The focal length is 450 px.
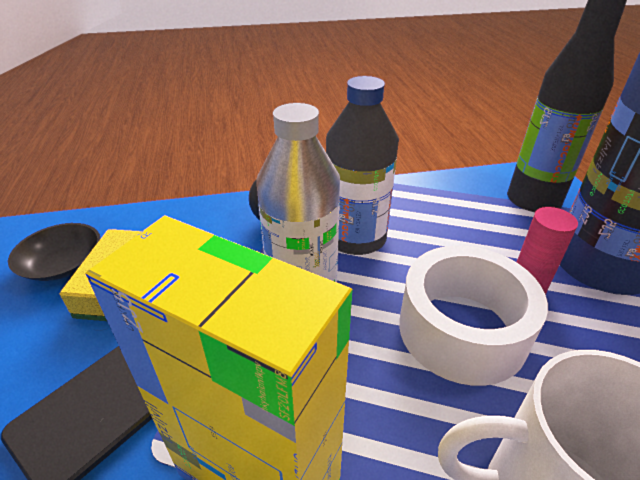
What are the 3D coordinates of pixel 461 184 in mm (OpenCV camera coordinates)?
(171, -67, 540)

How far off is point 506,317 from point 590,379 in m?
0.12

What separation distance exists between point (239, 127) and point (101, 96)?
1.09 metres

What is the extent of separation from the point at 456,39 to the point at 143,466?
4.36m

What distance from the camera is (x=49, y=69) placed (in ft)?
11.07

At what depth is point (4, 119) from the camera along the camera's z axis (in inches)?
106.21

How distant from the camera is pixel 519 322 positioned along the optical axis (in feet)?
1.02

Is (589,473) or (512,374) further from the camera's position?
(512,374)

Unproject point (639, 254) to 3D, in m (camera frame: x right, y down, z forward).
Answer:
(0.263, 0.012, 0.367)

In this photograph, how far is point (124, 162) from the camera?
7.545 ft

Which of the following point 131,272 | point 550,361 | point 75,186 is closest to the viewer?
point 131,272

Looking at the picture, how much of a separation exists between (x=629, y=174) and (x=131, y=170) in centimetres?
225.5

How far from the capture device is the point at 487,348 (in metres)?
0.30

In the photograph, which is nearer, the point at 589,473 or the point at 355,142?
the point at 589,473

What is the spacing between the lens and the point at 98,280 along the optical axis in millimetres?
165

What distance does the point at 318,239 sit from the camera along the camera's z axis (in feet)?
1.08

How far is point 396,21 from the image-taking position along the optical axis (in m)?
4.44
